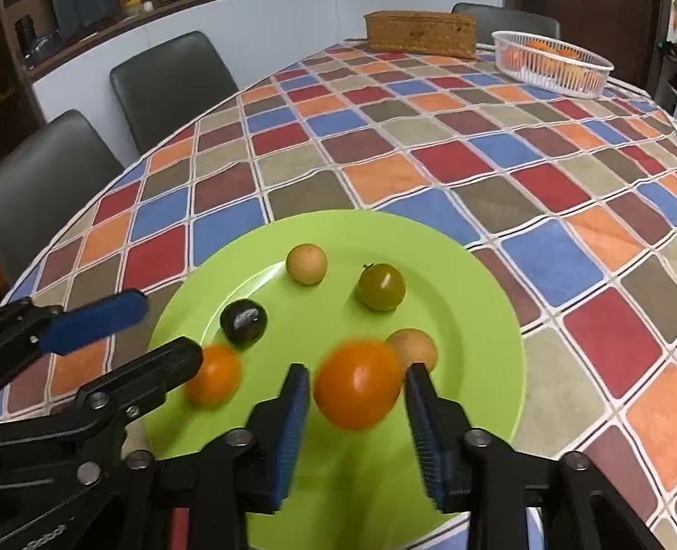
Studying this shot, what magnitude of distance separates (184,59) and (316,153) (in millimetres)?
825

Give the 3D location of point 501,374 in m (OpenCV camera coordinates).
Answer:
(0.082, 0.051, 0.156)

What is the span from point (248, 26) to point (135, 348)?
4.360ft

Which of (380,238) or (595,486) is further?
(380,238)

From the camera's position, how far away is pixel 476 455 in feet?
0.22

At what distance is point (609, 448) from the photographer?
0.13 meters

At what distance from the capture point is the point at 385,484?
135mm

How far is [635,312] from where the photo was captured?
0.18m

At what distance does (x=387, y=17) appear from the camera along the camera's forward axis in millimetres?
613

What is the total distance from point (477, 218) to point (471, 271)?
79mm

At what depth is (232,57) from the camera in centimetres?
104.8

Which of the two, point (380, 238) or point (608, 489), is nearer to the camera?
point (608, 489)

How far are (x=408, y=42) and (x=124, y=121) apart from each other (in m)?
0.80

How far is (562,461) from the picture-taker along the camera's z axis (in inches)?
2.36

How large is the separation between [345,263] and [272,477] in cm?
17.5

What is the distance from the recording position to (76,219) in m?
0.36

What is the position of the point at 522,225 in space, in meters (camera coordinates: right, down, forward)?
(0.148, -0.041, 0.249)

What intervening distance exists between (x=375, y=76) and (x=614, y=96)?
0.52 meters

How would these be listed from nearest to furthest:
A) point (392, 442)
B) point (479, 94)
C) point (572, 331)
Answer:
point (392, 442)
point (572, 331)
point (479, 94)

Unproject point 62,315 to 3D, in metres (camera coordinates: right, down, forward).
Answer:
(-0.122, 0.017, 0.115)

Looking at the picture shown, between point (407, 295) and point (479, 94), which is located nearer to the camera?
point (407, 295)

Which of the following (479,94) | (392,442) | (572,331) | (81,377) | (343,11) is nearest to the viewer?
(392,442)

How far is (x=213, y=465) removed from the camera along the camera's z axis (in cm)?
6.7
